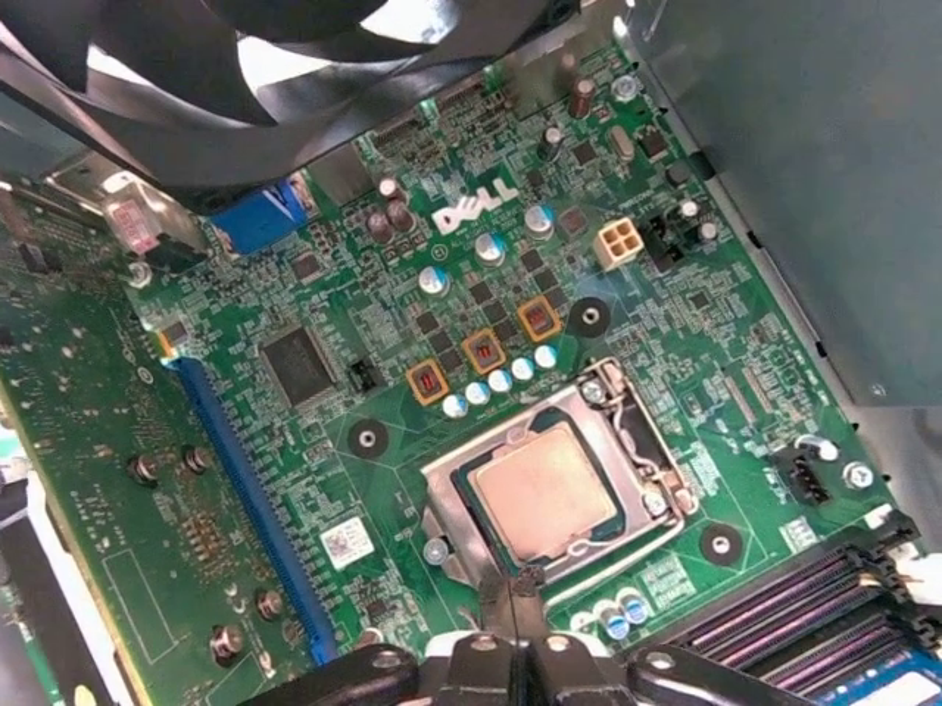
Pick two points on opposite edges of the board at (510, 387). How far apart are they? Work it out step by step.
Actual size ≈ 16.0 cm
Edge pixels: (283, 524), (744, 247)
Size in pixels = √((744 - 283)² + (524 - 247)²) = 538 px
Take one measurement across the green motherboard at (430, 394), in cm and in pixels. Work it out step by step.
Actual size ≈ 18.3 cm
Edge pixels: (54, 504), (772, 295)
Size in pixels = √((772 - 54)² + (504 - 295)²) = 748 px
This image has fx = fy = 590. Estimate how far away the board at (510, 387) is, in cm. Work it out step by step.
Distance from the camera = focal length × actual size / size in pixels = 590 × 16.0 / 538 = 17.5 cm
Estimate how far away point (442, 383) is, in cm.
16.5
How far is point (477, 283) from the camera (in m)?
0.175
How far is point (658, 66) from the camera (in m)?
0.183
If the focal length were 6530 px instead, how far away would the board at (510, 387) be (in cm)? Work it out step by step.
Distance from the camera = focal length × actual size / size in pixels = 6530 × 16.0 / 538 = 194.2 cm
